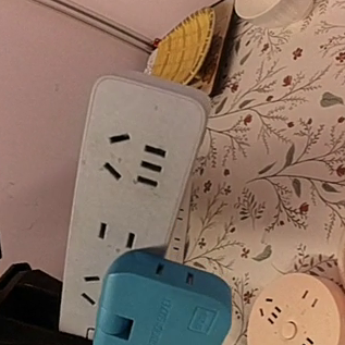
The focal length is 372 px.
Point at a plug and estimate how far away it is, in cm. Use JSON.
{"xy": [161, 321], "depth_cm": 14.8}
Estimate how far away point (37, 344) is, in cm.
18.4
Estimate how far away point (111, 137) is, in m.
0.134
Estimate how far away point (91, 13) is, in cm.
80.1
